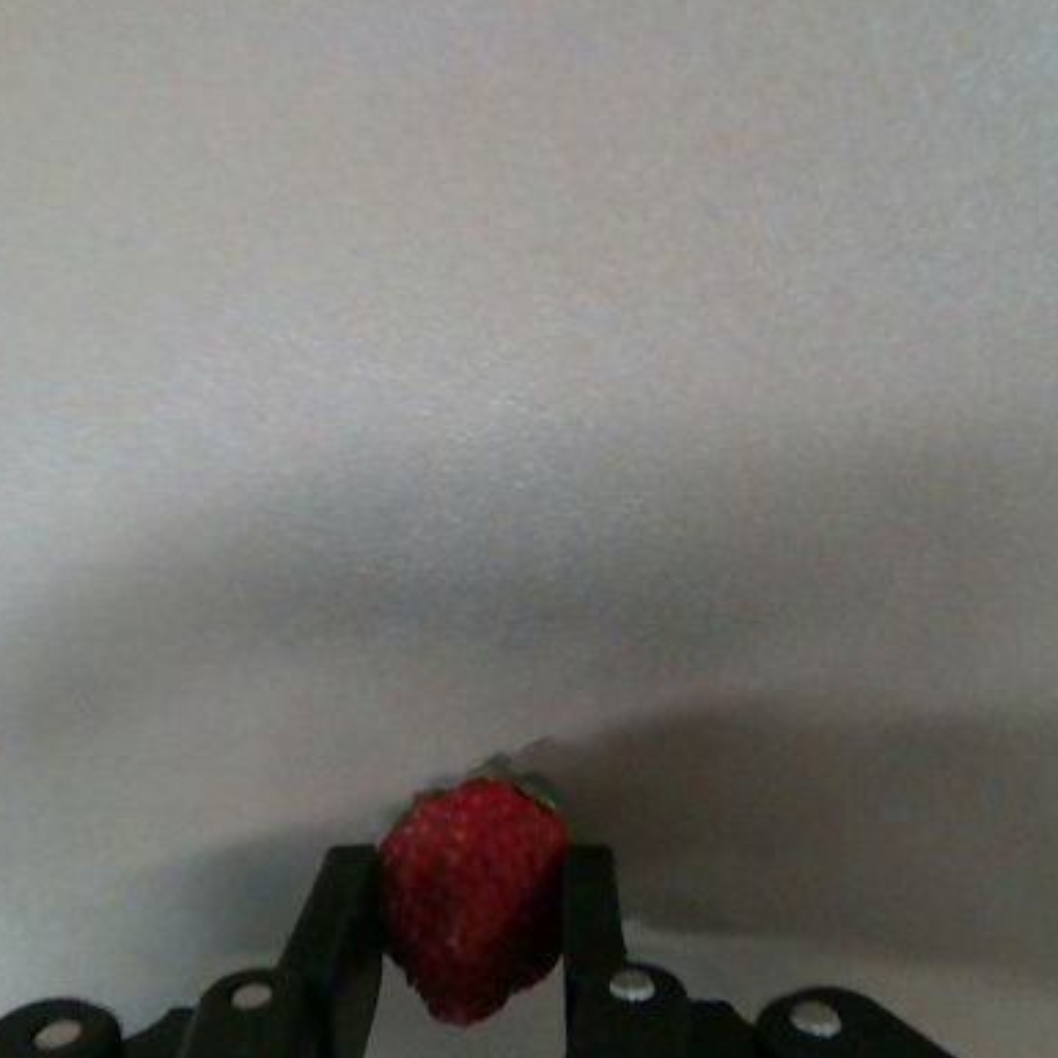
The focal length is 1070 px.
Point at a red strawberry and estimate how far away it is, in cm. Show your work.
Pixel: (468, 858)
Endpoints: (466, 780), (485, 1018)
Span in the image = √((485 - 466)² + (1018 - 780)²) = 239 px
True span ≈ 3.2 cm
Depth = focal length · true span / span in the image = 1070 · 3.2 / 239 = 14.3 cm
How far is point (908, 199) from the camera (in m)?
0.135
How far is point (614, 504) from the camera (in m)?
0.155
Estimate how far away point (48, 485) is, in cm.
19.2
